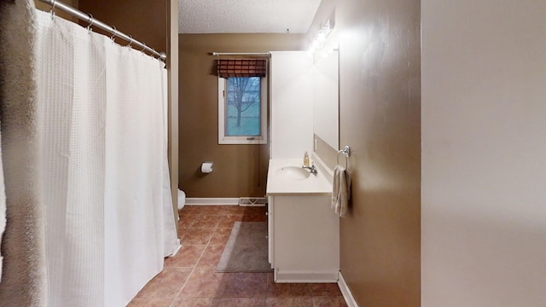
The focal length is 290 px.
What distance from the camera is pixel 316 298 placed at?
6.52 ft

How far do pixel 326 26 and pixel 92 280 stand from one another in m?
2.41

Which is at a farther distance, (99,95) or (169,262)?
(169,262)

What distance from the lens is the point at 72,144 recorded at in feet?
4.41

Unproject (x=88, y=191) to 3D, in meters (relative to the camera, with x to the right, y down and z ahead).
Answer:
(-0.91, 0.19, 1.44)

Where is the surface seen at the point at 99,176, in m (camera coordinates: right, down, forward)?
(-0.90, 0.12, 1.53)

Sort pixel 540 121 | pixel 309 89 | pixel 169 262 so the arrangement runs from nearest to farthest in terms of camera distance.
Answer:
pixel 540 121
pixel 169 262
pixel 309 89

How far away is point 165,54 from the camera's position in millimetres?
2562

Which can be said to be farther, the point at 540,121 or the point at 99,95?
the point at 99,95

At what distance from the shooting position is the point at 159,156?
2.25 metres

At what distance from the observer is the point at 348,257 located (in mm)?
1903

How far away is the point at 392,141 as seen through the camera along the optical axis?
1.18 metres

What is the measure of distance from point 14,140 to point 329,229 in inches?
75.4

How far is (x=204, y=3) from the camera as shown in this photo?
3090 mm

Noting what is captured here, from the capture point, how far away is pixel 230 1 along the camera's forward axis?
3010 mm

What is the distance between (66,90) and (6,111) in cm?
93

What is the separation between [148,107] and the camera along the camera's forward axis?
6.88 ft

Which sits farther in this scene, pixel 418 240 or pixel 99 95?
pixel 99 95

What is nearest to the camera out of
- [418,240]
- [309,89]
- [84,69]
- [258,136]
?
[418,240]

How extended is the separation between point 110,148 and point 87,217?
1.32ft

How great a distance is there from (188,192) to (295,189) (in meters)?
2.58

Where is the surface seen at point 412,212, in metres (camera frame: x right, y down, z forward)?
(0.49, 0.21, 1.03)

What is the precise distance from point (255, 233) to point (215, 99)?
6.67 ft
